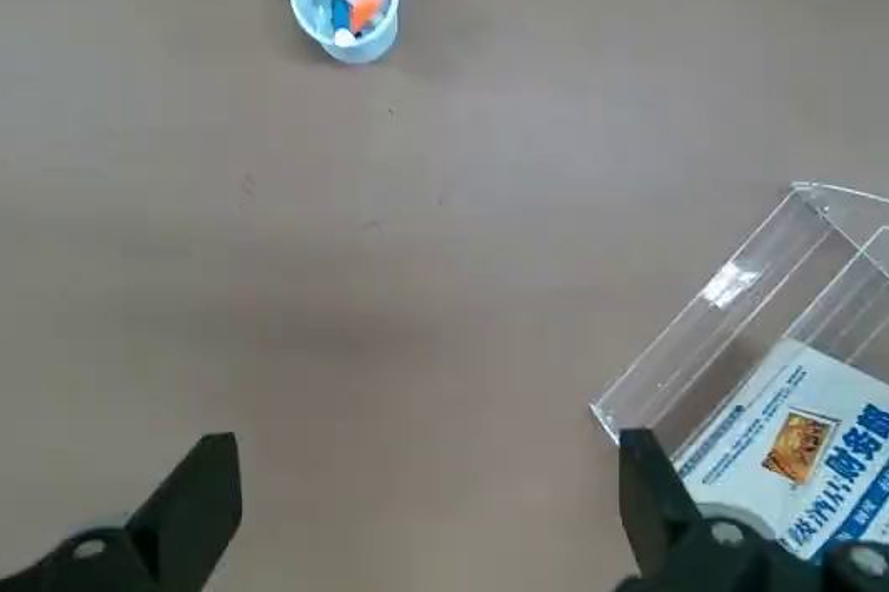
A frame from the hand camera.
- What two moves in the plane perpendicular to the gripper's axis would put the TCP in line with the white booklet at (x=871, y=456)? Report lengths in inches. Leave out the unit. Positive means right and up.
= (+11.5, -6.2)
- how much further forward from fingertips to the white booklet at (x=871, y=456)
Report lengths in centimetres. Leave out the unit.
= 28.6
